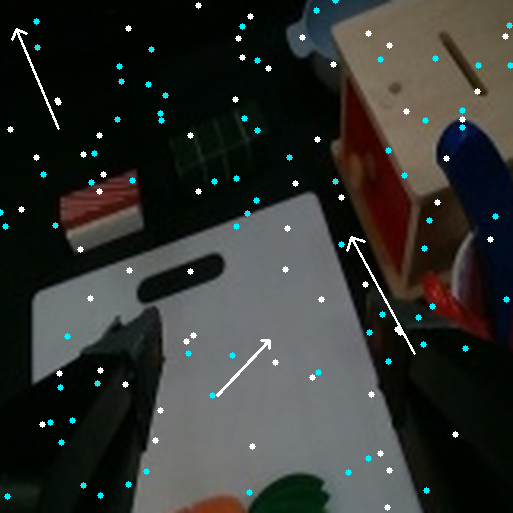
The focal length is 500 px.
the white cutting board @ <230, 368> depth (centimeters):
41
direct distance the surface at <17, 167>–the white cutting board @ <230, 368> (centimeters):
32
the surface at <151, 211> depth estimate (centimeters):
50
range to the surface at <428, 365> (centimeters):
11
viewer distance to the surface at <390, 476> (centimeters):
36
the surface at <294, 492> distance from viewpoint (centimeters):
34
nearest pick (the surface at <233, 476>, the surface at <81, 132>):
surface at <233, 476>
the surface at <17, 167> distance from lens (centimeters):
56
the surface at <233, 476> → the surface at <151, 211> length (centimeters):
22
